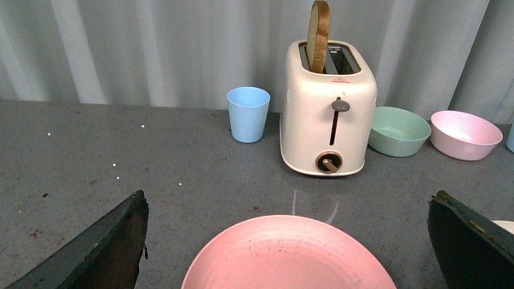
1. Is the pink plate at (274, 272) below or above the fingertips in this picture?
below
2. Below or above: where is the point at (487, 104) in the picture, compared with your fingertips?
above
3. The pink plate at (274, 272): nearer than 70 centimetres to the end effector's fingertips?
yep
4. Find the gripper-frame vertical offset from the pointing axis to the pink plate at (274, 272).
down 27.4 centimetres
